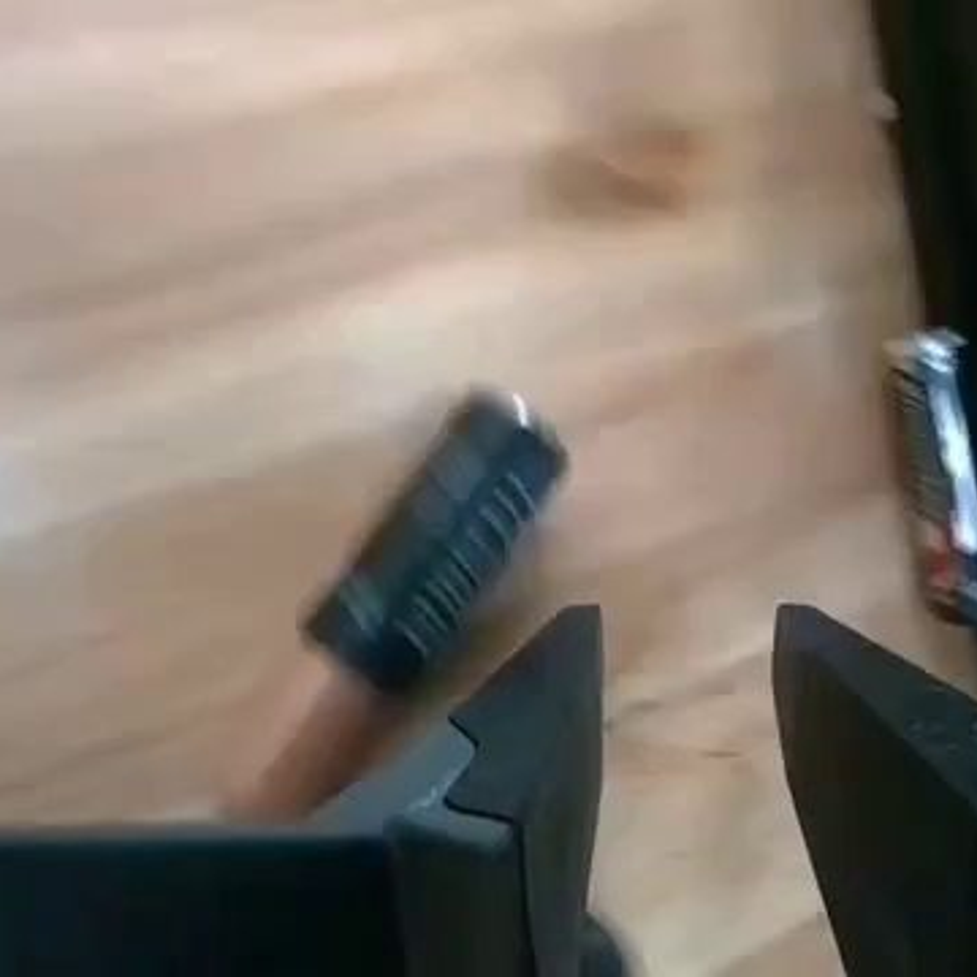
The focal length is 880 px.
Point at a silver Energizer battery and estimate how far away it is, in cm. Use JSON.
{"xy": [945, 527], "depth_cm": 13.2}
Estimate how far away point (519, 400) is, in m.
0.110
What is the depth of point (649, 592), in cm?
12.0
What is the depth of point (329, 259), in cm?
9.9
